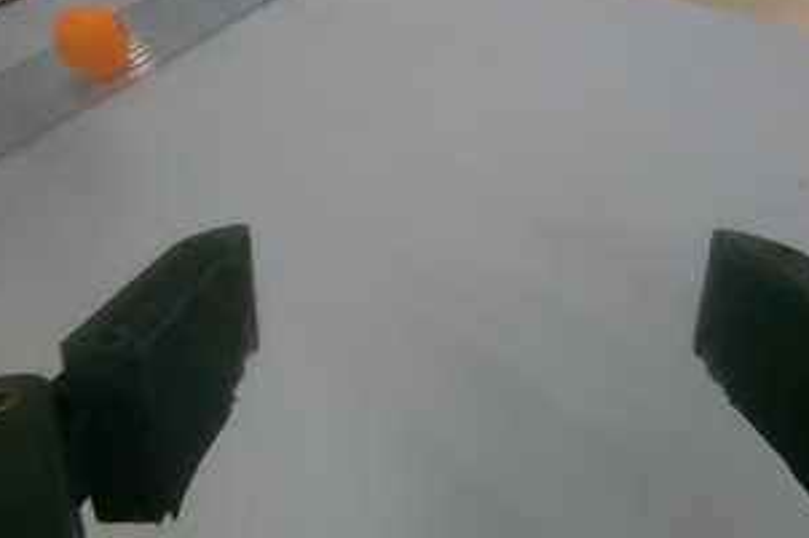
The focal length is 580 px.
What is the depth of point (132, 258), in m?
0.26
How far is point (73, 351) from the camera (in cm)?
6.2
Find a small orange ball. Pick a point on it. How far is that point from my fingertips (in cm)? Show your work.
Where the fingertips would meet: pixel (468, 250), depth: about 11.2 cm
Small orange ball: pixel (89, 36), depth: about 33.3 cm
Forward = object depth - fingertip depth = 33.3 - 11.2 = 22.1 cm
Right of the fingertips: about -20.0 cm
Down from the fingertips: about -11.1 cm
Distance = sqrt(forward^2 + right^2 + down^2) = sqrt(22.1^2 + (-20.0)^2 + (-11.1)^2) = 31.8 cm
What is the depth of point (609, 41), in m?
0.33
